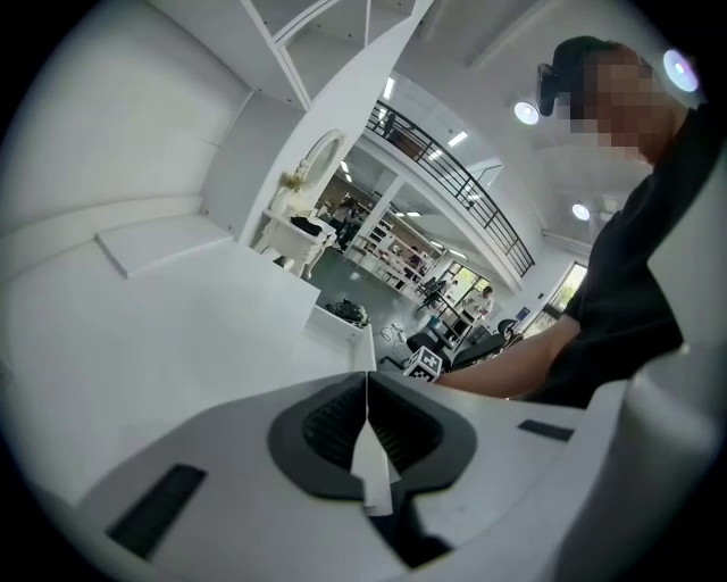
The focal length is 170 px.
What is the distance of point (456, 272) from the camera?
492.3 cm

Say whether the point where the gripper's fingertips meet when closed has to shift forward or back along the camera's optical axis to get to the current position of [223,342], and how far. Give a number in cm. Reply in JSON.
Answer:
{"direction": "forward", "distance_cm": 15.2}

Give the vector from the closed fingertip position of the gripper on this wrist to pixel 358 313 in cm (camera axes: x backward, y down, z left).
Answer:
(-175.3, 18.6, 5.2)

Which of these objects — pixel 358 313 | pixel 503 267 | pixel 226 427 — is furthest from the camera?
pixel 503 267

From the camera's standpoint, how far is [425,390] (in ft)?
0.269

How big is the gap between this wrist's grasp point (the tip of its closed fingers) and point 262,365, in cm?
27.6

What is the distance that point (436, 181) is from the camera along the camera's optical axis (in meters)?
3.346

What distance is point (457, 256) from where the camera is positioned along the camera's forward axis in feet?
15.906

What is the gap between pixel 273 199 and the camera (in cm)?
102.6

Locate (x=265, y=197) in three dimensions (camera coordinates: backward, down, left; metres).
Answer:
(-0.919, -0.593, 0.610)

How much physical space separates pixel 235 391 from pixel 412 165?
4.390 m

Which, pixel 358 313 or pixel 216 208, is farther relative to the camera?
pixel 358 313

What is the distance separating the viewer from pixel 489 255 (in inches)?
161.96

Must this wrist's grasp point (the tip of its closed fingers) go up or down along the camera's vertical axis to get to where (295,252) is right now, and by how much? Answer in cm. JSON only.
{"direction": "up", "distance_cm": 32.7}

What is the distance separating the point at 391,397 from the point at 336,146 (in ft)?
5.957

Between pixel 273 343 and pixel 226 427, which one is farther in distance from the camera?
pixel 273 343

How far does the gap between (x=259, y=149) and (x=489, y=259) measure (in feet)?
17.797

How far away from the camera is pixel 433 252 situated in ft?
16.080

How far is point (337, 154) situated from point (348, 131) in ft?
0.825

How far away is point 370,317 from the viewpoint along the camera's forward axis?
2.557 metres

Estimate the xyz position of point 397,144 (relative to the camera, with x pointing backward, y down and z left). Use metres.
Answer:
(-3.178, -3.335, -0.786)

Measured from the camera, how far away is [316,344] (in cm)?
59.1

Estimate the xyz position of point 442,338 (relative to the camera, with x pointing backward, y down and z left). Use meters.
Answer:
(-1.323, 0.389, -0.662)

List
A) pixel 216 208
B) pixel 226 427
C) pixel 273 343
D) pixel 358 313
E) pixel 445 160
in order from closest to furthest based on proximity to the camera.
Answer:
1. pixel 226 427
2. pixel 273 343
3. pixel 216 208
4. pixel 358 313
5. pixel 445 160

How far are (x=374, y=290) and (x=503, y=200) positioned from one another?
4595 mm

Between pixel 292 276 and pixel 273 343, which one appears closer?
pixel 273 343

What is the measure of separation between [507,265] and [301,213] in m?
5.585
